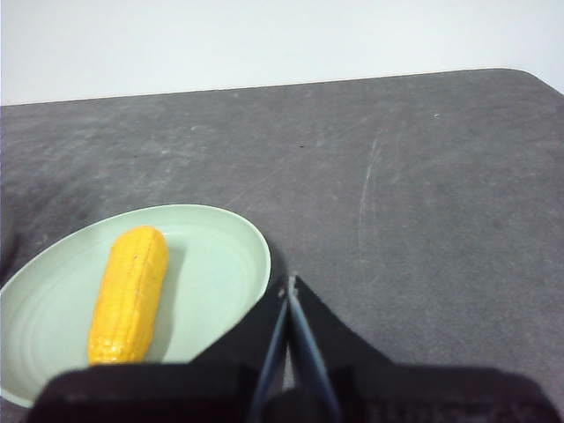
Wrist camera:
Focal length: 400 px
Query: Which lies at the greater depth: the spot at (509,308) or the spot at (292,344)?
Result: the spot at (509,308)
Query: In this picture, how far from the camera is the stubby yellow cob at (129,293)?
Result: about 260 millimetres
Query: Need to know the nearer one: the spot at (254,23) or the spot at (275,403).
Result: the spot at (275,403)
Query: As seen in the photo, which lies farther from the camera: the spot at (205,106) or the spot at (518,321)?
Result: the spot at (205,106)
Query: How far is the spot at (275,403) to the spot at (383,307)?
Result: about 220 millimetres
Query: The spot at (383,307): more than 100 millimetres from the lens or not?
Result: yes
